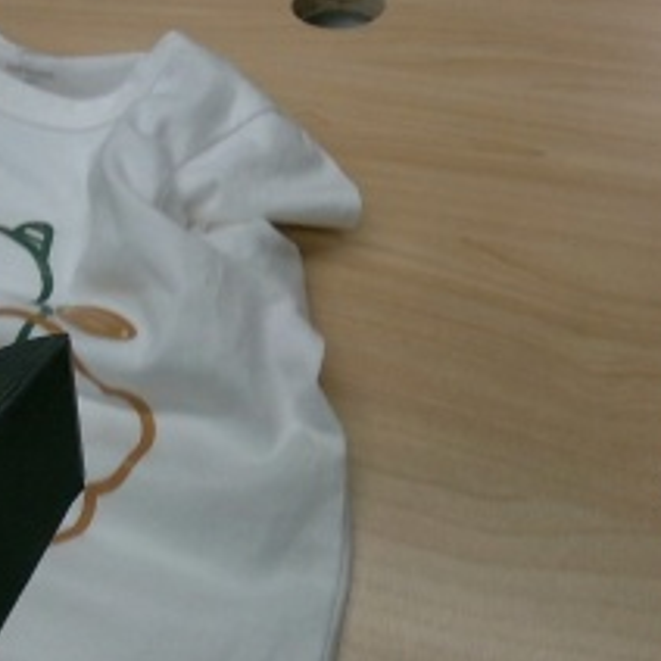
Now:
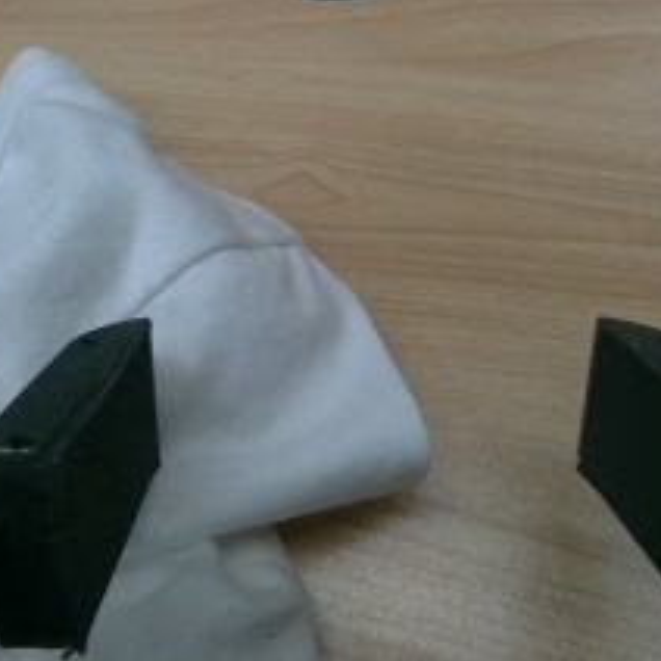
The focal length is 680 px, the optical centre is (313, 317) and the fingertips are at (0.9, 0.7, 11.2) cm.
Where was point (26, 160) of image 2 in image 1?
[173, 79]
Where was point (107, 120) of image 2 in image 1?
[218, 61]
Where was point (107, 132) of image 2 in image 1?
[220, 61]
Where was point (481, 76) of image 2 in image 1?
[409, 72]
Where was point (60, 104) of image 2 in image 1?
[194, 52]
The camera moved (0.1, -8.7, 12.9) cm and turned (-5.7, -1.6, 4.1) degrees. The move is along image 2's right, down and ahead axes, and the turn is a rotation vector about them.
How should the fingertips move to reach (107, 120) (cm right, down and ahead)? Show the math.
Match in image 1: (218, 61)
Lens distortion: small
With the camera's turn undone = (218, 61) rotated by (5.7, 1.6, -4.1) degrees = (212, -11)
Disparity in y = -11 - 120 = -131 px
Pixels from centre = -11 - 317 = -328 px
Depth = (focal length * move down - pixels from centre * move ahead) / disparity = (680 * (-8.7) - (-328) * 12.9) / (-131) = (-5916 - (-4231.2)) / (-131) = -1684.8 / (-131) = 12.9 cm
Right of the camera = (x - centre x) * depth / focal length = (107 - 313) * 12.9 / 680 = -3.9 cm
Down from the camera = (y - centre y) * depth / focal length = (120 - 317) * 12.9 / 680 = -3.7 cm
From the fingertips = (right, down, depth) - fingertips = (-3.9, -3.7, 12.9) - (0.9, 0.7, 11.2) = (-4.8, -4.4, 1.7) cm
Between the fingers? no
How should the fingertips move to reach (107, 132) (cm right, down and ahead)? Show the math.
Match in image 1: (220, 61)
Lens distortion: small
With the camera's turn undone = (220, 61) rotated by (5.7, 1.6, -4.1) degrees = (214, -11)
Disparity in y = -11 - 132 = -143 px
Pixels from centre = -11 - 317 = -328 px
Depth = (focal length * move down - pixels from centre * move ahead) / disparity = (680 * (-8.7) - (-328) * 12.9) / (-143) = (-5916 - (-4231.2)) / (-143) = -1684.8 / (-143) = 11.8 cm
Right of the camera = (x - centre x) * depth / focal length = (107 - 313) * 11.8 / 680 = -3.6 cm
Down from the camera = (y - centre y) * depth / focal length = (132 - 317) * 11.8 / 680 = -3.2 cm
From the fingertips = (right, down, depth) - fingertips = (-3.6, -3.2, 11.8) - (0.9, 0.7, 11.2) = (-4.5, -3.9, 0.6) cm
Between the fingers? no
